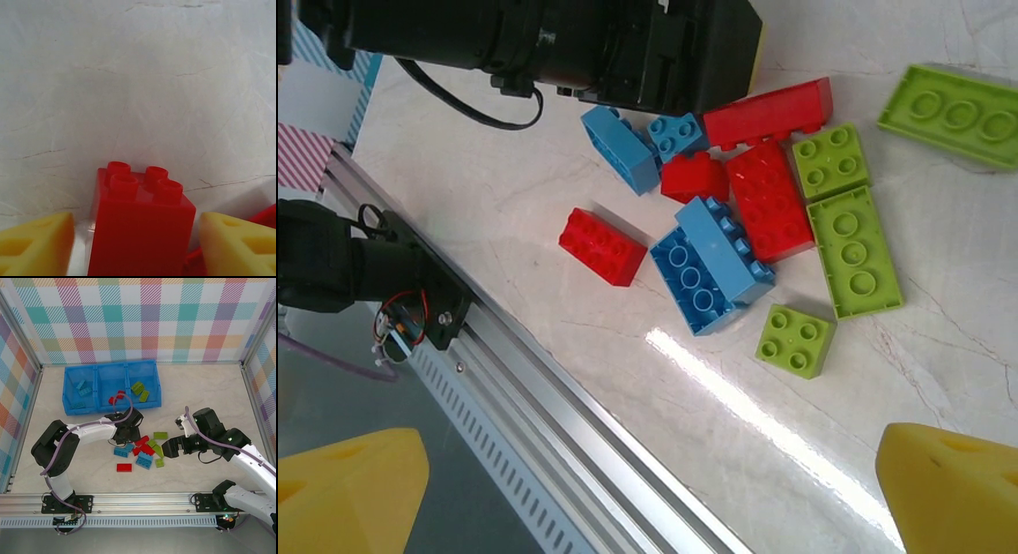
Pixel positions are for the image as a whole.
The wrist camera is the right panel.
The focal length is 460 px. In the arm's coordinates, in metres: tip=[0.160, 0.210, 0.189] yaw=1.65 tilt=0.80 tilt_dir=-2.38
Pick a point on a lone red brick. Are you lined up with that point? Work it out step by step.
Lone red brick: pixel (608, 245)
Going straight down, the gripper lands at: (831, 379)
Error right in the image ~ -0.139 m
Error up in the image ~ 0.087 m
Image right, in the arm's axes = (cos(yaw), sin(yaw)) = (cos(1.65), sin(1.65)) = (-0.079, 0.997)
Image up, in the arm's axes = (-sin(yaw), cos(yaw)) = (-0.997, -0.079)
Move = error right * image right + error up * image up = -0.139 * (-0.079, 0.997) + 0.087 * (-0.997, -0.079) = (-0.076, -0.145) m
Goal = tip + move = (0.160, 0.210) + (-0.076, -0.145) = (0.084, 0.065) m
Distance to move = sqrt((-0.076)**2 + (-0.145)**2) = 0.164 m
Lined up (within 0.02 m)? 0.164 >= 0.02, so no
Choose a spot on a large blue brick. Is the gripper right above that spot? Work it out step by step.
Large blue brick: pixel (710, 268)
Going straight down, the gripper lands at: (831, 379)
Error right in the image ~ -0.054 m
Error up in the image ~ 0.062 m
Image right, in the arm's axes = (cos(yaw), sin(yaw)) = (cos(1.65), sin(1.65)) = (-0.079, 0.997)
Image up, in the arm's axes = (-sin(yaw), cos(yaw)) = (-0.997, -0.079)
Move = error right * image right + error up * image up = -0.054 * (-0.079, 0.997) + 0.062 * (-0.997, -0.079) = (-0.058, -0.059) m
Goal = tip + move = (0.160, 0.210) + (-0.058, -0.059) = (0.102, 0.151) m
Distance to move = sqrt((-0.058)**2 + (-0.059)**2) = 0.083 m
Lined up (within 0.02 m)? 0.083 >= 0.02, so no
